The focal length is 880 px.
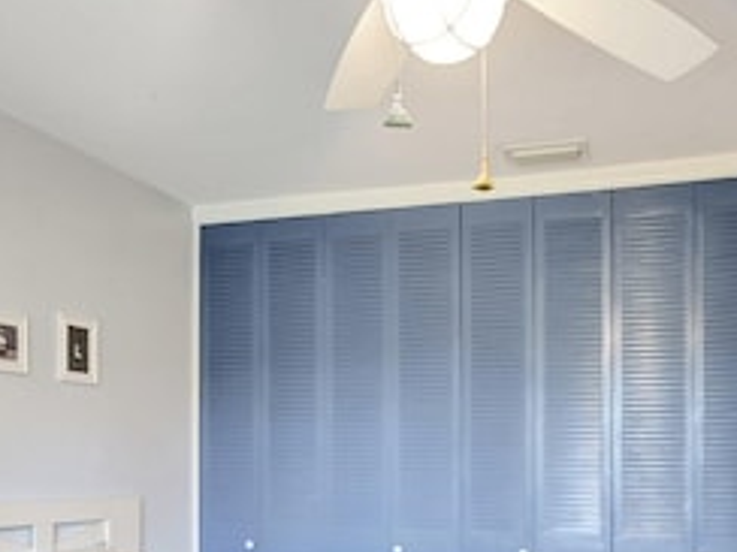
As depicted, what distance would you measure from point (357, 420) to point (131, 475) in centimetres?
91

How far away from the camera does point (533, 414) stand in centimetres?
329

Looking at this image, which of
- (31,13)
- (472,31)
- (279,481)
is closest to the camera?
(472,31)

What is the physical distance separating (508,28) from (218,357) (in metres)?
2.10

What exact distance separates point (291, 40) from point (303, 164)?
1.04m

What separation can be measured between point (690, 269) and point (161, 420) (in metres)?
2.19

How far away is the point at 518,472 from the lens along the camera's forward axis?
3.28 metres

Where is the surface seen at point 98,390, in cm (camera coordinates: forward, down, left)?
(336, 45, 99)

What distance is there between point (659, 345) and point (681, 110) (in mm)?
860

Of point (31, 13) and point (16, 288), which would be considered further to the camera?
point (16, 288)

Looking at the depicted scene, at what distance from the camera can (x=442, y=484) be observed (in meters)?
3.39

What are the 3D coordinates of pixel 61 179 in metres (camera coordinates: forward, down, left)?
(3.31, -0.31, 1.05)

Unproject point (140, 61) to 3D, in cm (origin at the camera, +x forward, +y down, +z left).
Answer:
(264, -57, 61)

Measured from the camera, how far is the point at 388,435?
3.52 meters

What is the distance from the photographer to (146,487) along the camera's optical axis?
140 inches

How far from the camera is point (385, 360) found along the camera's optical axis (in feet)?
11.7

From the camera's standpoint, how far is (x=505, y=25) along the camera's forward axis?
2333 mm

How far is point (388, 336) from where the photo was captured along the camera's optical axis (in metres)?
3.59

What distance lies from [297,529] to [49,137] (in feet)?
5.71

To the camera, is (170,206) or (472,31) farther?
(170,206)

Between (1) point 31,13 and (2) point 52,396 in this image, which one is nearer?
(1) point 31,13

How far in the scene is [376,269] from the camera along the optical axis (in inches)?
144

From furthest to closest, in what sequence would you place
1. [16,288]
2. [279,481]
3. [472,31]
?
1. [279,481]
2. [16,288]
3. [472,31]
